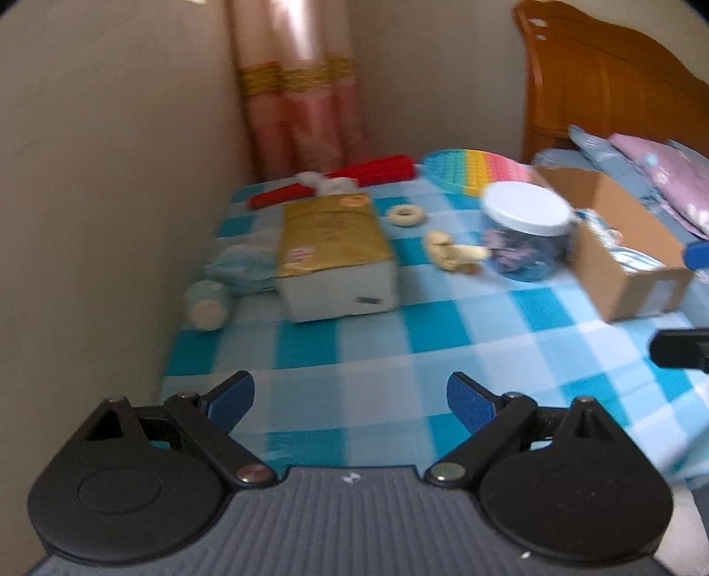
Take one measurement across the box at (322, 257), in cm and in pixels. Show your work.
Actual size ≈ 9.5 cm
Opposite edges: (277, 263), (392, 249)
Size in the image = √((392 - 277)² + (263 - 249)²) = 116 px
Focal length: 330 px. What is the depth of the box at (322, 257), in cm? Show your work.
Depth = focal length × actual size / size in the image = 330 × 9.5 / 116 = 27.0 cm
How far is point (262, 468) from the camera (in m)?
0.062
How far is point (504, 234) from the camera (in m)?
0.294
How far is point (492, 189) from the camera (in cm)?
31.7
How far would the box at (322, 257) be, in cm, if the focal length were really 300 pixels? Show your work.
Depth = focal length × actual size / size in the image = 300 × 9.5 / 116 = 24.6 cm
